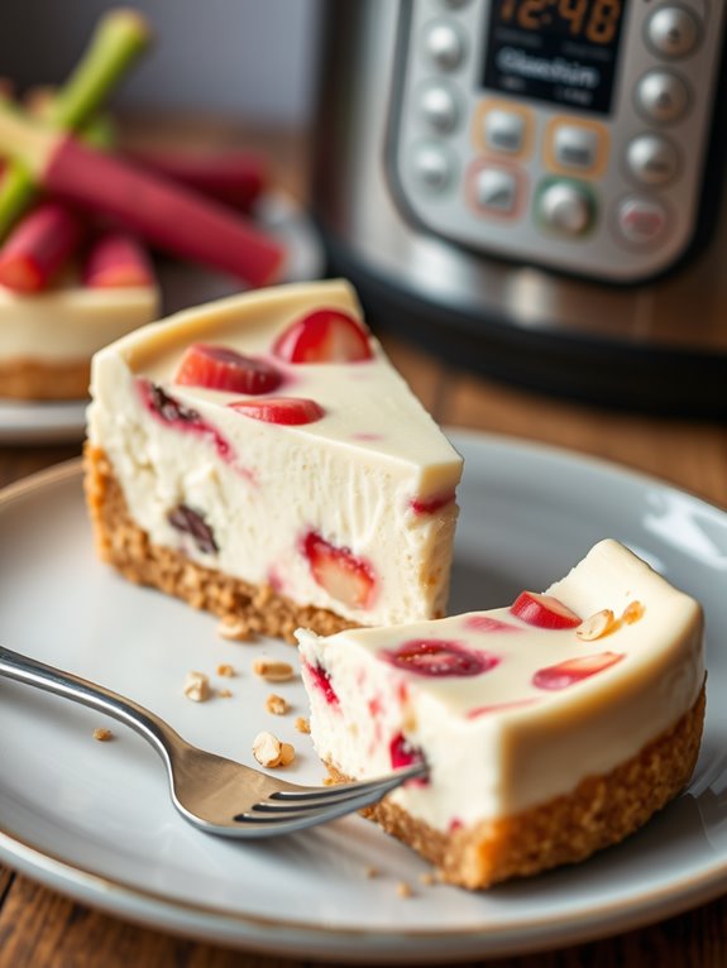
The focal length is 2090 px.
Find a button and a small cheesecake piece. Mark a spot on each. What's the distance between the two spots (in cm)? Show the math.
Button: at (672, 32), depth ≈ 54.4 cm
Small cheesecake piece: at (521, 718), depth ≈ 39.2 cm
Gap in the image plane ≈ 16.9 cm
Depth gap = 54.4 - 39.2 = 15.2 cm
Distance = √(gap in the image plane² + depth gap²) = √(16.9² + 15.2²) = 22.7 cm
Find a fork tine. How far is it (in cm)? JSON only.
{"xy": [328, 801], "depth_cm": 40.8}
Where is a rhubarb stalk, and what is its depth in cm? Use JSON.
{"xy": [116, 263], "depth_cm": 63.1}
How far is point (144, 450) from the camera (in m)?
0.527
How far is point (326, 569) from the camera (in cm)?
50.8
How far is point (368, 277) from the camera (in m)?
0.643
